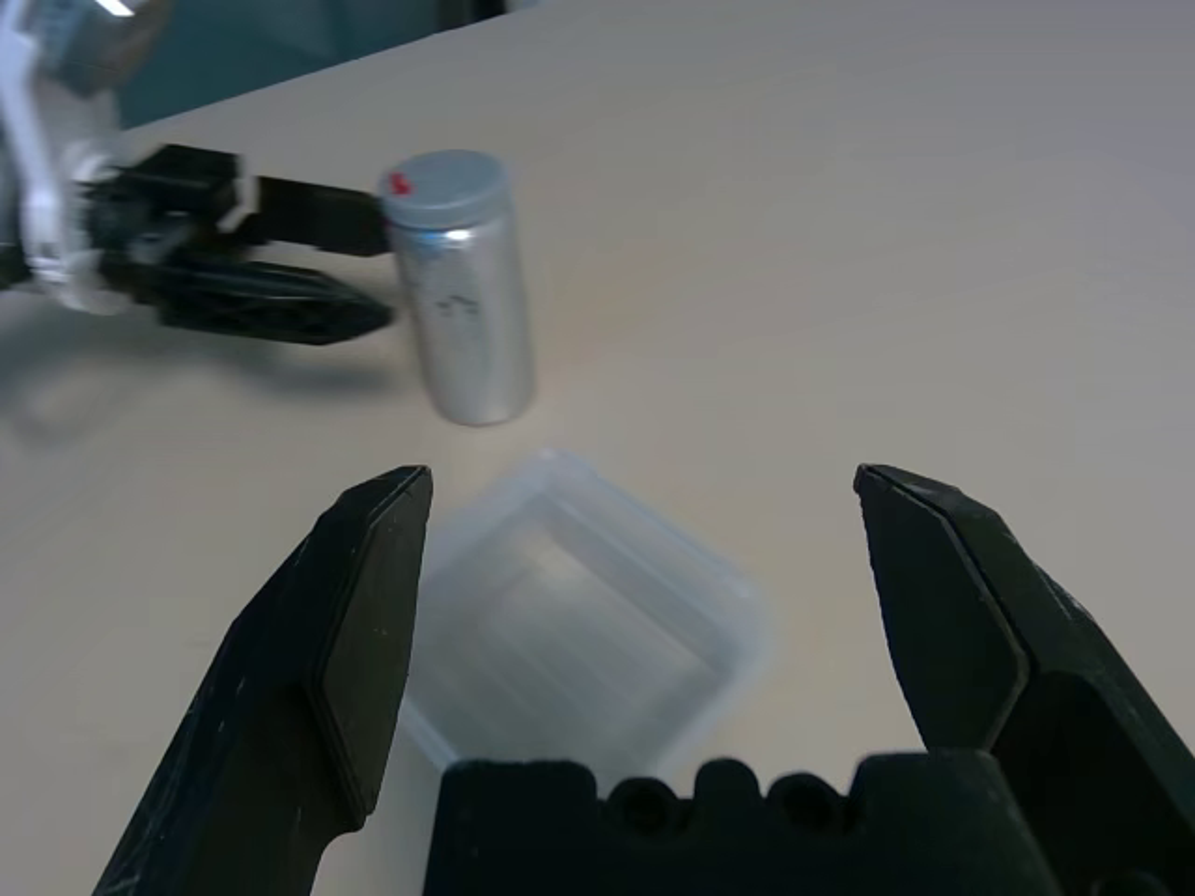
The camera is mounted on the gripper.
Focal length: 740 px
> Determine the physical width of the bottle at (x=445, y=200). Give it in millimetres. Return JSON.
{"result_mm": 50}
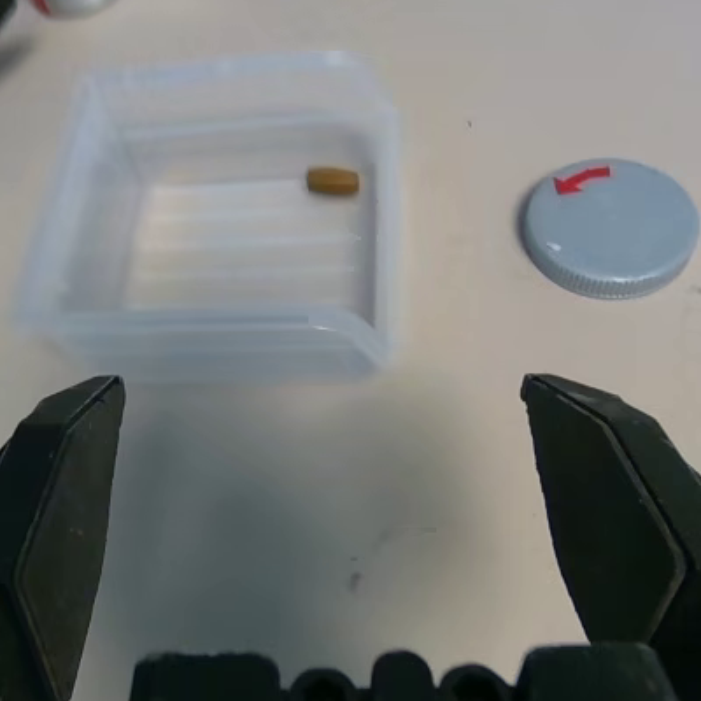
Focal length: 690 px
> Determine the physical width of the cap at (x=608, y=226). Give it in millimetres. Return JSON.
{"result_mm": 50}
